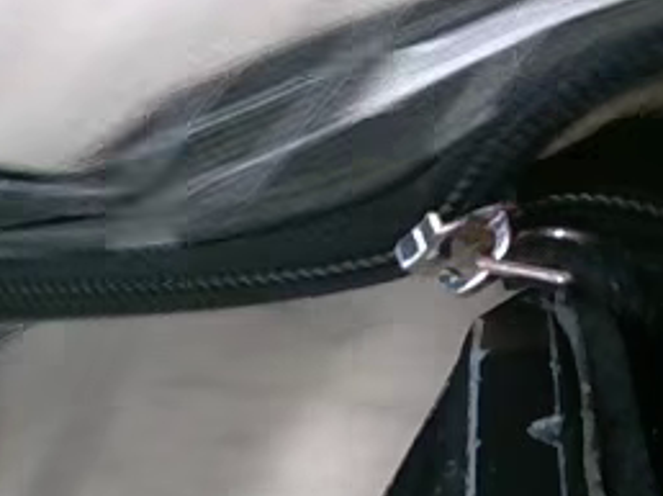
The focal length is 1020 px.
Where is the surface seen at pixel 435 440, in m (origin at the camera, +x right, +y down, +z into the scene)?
(0.007, 0.013, 0.071)

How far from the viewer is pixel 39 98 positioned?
10.49 inches

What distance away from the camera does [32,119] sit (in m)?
0.264

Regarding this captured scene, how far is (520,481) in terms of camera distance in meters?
0.064

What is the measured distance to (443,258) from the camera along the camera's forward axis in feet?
0.274

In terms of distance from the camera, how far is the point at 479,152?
0.269 feet

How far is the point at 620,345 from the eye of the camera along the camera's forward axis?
0.074m

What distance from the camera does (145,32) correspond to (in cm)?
26.0

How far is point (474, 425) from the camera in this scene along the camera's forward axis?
6.8cm

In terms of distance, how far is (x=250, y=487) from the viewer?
0.613 feet
